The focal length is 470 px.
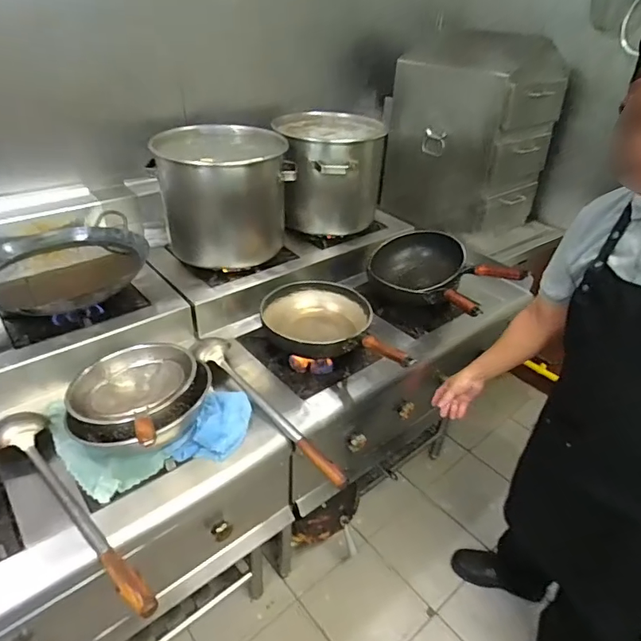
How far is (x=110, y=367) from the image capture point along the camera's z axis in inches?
39.49

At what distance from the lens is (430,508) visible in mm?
1763

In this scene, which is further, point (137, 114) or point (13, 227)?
point (137, 114)

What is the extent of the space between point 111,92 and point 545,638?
6.457ft

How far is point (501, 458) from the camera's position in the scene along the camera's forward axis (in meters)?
1.963

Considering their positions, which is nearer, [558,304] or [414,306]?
[558,304]

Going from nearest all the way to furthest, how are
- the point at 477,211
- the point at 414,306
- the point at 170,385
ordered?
1. the point at 170,385
2. the point at 414,306
3. the point at 477,211

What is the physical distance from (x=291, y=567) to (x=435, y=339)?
2.900 ft

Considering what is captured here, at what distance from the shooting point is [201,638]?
1.342 m

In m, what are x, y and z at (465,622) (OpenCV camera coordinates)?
(0.445, 0.924, 1.430)

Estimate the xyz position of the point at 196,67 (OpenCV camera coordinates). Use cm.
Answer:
(-42.3, -86.3, 159.6)

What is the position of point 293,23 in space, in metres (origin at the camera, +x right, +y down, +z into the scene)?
(-0.098, -1.065, 1.674)

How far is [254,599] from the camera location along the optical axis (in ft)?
4.732

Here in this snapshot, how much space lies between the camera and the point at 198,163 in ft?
3.825

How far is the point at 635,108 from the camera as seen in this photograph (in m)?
0.720

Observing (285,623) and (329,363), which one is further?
(285,623)

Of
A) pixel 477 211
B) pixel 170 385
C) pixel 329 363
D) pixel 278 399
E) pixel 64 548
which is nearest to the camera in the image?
pixel 64 548

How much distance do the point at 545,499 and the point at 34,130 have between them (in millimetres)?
1590

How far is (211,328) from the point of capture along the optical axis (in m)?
1.281

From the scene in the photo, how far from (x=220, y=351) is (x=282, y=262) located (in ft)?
1.310

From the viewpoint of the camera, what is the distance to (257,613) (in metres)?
1.423

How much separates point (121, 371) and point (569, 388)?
926 mm

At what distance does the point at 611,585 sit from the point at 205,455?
903 mm
